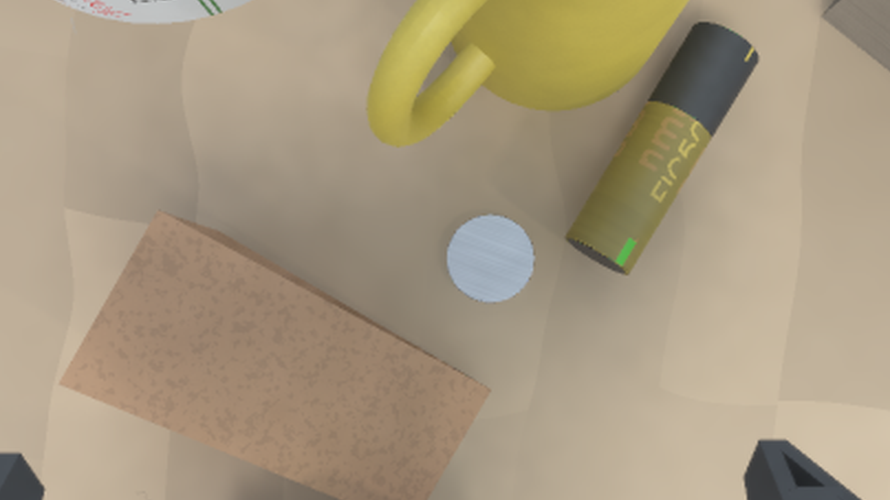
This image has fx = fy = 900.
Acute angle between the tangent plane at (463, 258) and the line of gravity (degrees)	90
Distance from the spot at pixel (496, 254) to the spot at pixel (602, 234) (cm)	3.4
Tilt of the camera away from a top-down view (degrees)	5
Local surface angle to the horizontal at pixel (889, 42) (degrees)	90
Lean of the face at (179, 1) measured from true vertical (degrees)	2
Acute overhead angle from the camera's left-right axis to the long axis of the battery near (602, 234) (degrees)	59
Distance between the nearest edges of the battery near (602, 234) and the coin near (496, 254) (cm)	1.0
